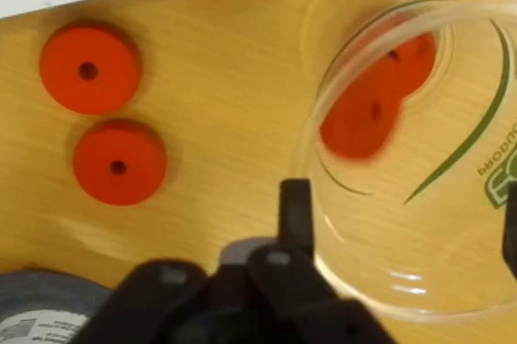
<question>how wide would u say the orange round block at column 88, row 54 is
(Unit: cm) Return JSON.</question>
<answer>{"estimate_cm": 3.6}</answer>
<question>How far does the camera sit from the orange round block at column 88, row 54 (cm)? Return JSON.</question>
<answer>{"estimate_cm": 25.0}</answer>
